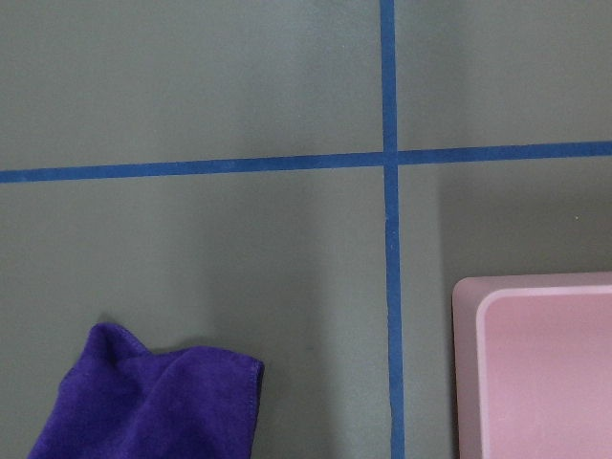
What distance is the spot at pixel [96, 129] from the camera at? 0.342m
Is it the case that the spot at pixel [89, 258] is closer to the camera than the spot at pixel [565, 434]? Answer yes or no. No
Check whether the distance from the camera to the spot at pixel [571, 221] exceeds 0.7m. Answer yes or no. No
